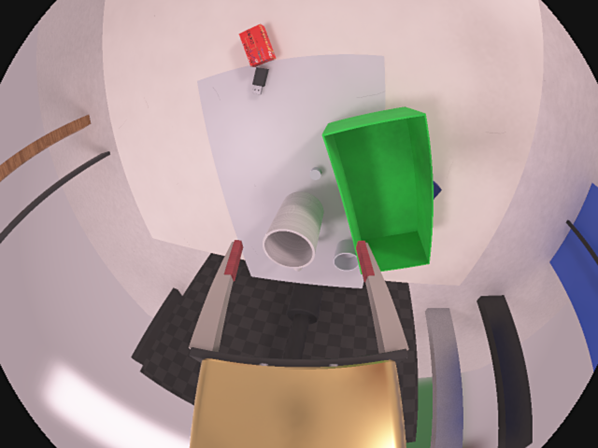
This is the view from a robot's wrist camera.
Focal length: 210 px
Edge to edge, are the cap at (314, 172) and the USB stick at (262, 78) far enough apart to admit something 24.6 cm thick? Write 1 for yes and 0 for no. 0
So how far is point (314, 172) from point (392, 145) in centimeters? 11.5
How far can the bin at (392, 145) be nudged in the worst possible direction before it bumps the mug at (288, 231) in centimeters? 4.6
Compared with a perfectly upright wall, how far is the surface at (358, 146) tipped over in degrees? 90
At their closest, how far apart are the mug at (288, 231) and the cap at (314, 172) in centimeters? 3.0
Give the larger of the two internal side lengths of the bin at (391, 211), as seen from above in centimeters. 19.8
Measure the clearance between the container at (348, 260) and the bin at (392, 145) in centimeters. 0.6
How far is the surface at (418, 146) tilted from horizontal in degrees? 90
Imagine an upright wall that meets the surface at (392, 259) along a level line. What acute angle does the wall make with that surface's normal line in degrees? 90
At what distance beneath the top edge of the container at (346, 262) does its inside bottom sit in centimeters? 2.8
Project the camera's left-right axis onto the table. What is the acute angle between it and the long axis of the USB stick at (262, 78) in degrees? 75
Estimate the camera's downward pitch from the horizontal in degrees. 51
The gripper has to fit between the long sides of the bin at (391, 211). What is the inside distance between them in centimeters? 10.1
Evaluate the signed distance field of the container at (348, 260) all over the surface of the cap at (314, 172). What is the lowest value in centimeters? 12.3
